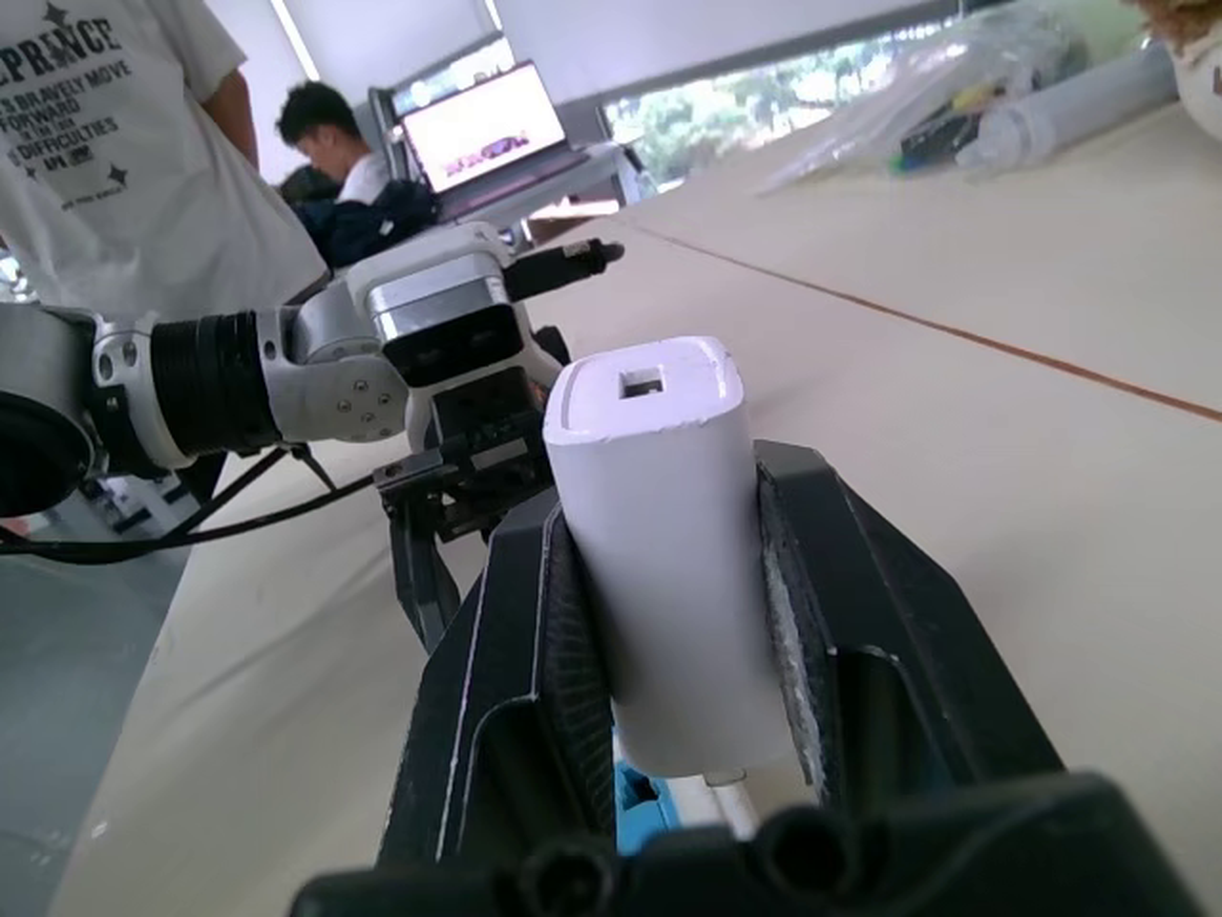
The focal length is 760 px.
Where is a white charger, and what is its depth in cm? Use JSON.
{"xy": [646, 434], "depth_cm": 7.7}
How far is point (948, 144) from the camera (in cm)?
52.3
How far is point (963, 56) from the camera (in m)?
0.558
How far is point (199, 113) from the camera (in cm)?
96.5
